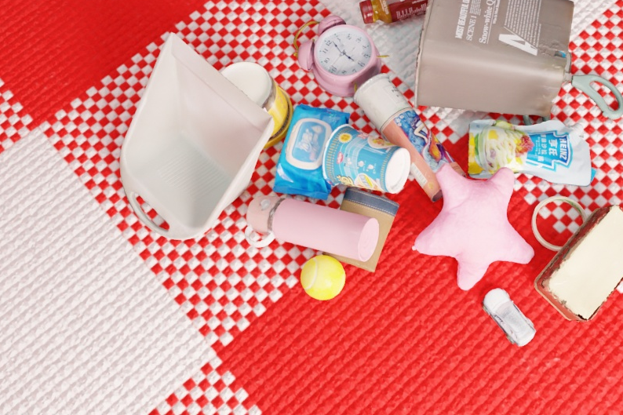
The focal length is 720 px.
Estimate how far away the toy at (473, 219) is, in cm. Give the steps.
Edges: (464, 176), (464, 290)
Real span across the view: about 16.9 cm
Span in the image = 290 - 176 = 114 px
Distance = focal length * real span / span in the image = 720 * 16.9 / 114 = 106.7 cm
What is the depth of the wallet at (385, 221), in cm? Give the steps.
Edges: (373, 194), (349, 264)
Real span across the view: about 11.5 cm
Span in the image = sqrt((373 - 349)^2 + (264 - 194)^2) = 74 px
Distance = focal length * real span / span in the image = 720 * 11.5 / 74 = 111.9 cm
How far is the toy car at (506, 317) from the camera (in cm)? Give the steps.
Edges: (487, 292), (529, 342)
Real span across the view: about 9.5 cm
Span in the image = sqrt((529 - 487)^2 + (342 - 292)^2) = 65 px
Distance = focal length * real span / span in the image = 720 * 9.5 / 65 = 105.2 cm
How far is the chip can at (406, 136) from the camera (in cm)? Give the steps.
Edges: (358, 87), (441, 194)
Real span across the view: about 21.5 cm
Span in the image = sqrt((441 - 358)^2 + (194 - 87)^2) = 135 px
Distance = focal length * real span / span in the image = 720 * 21.5 / 135 = 114.7 cm
